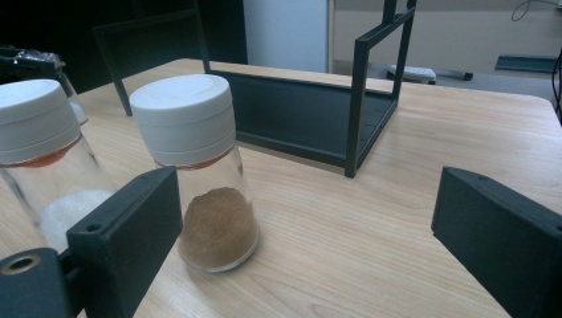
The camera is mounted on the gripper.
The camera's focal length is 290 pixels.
How far does the camera sit from pixel column 451, row 236?

Looks like 9 centimeters.

How far does the camera sit from pixel column 463, row 280?

Looks like 22 centimeters.

How far does the camera sit from pixel column 271, row 204?

Looks like 31 centimeters.

How far does the camera sit from pixel column 411, row 199?

Looks like 30 centimeters.

How far does the camera sit from pixel column 504, row 292?

Looks like 7 centimeters.

How far does the camera sit from pixel column 391, row 45?

Looks like 164 centimeters.

Compute the depth of pixel column 70, row 183 in camera coordinates.

Somewhere near 20 centimeters.

